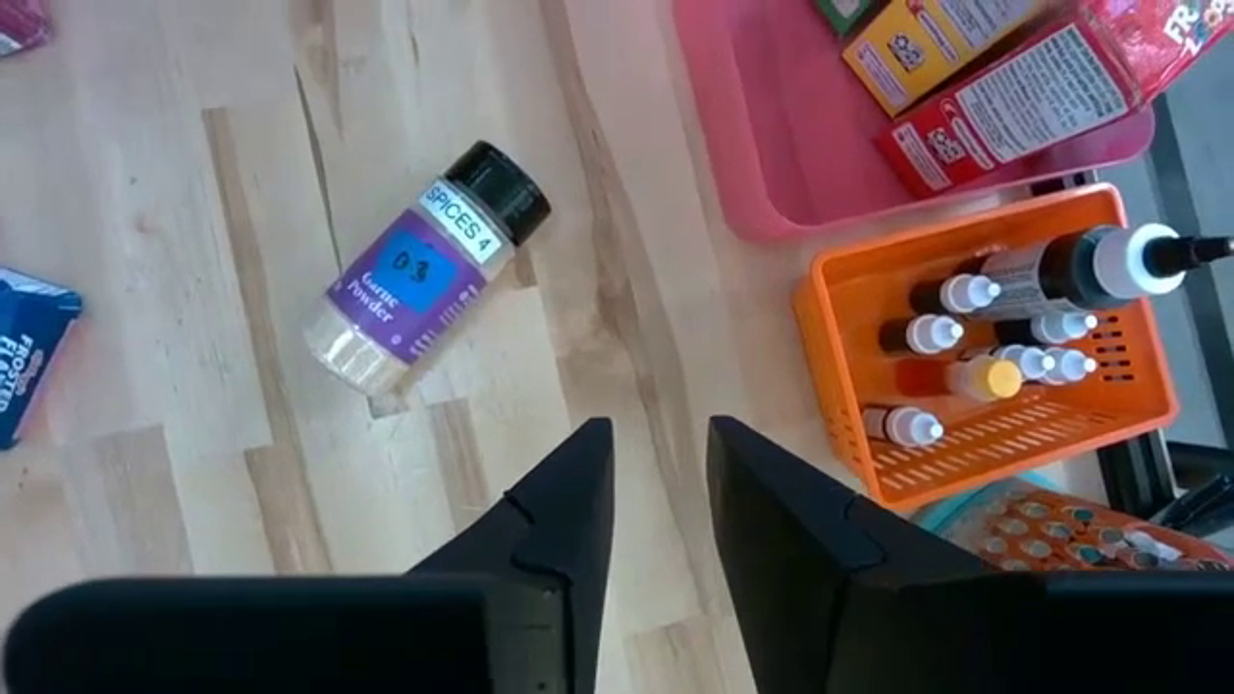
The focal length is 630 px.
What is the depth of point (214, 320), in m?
0.279
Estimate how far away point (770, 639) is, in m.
0.078
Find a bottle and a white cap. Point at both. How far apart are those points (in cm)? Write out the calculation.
Bottle: at (417, 278), depth ≈ 24.7 cm
White cap: at (1121, 266), depth ≈ 23.6 cm
Difference across the image ≈ 27.1 cm
Depth difference = 24.7 - 23.6 = 1.1 cm
Distance = √(difference across the image² + depth difference²) = √(27.1² + 1.1²) = 27.1 cm
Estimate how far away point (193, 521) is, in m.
0.274
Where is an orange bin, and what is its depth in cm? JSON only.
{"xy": [1009, 436], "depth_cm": 29.2}
